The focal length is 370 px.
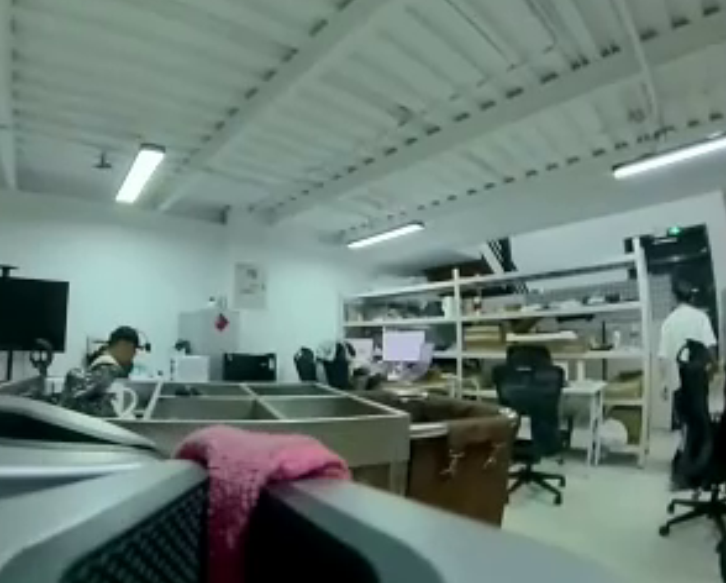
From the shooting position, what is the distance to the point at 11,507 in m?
0.048

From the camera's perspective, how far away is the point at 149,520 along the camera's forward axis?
0.064m

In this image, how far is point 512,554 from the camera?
0.240 ft

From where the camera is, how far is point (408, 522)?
8.0 centimetres

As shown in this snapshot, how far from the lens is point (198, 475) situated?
84 mm

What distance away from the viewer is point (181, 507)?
0.075 meters

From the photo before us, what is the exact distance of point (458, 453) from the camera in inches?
25.72

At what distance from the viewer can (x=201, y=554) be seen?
8.5 centimetres
